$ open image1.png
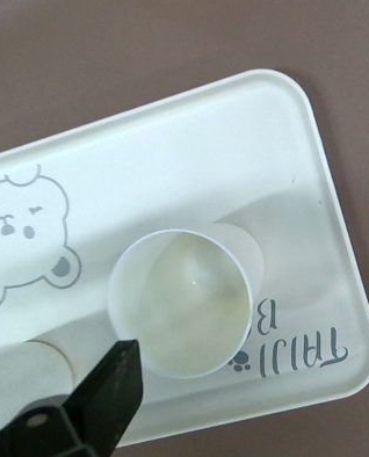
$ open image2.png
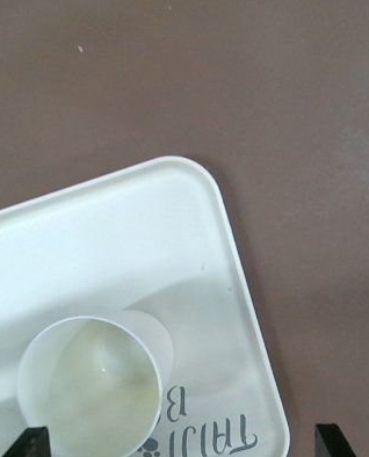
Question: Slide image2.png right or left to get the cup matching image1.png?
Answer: right

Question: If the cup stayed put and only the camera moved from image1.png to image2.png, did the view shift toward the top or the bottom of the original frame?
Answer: the top

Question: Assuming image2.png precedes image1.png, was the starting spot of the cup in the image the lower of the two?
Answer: yes

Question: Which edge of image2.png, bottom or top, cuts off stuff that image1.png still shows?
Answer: bottom

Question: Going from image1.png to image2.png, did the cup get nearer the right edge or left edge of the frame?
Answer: left edge

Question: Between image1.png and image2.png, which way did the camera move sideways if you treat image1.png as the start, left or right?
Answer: right

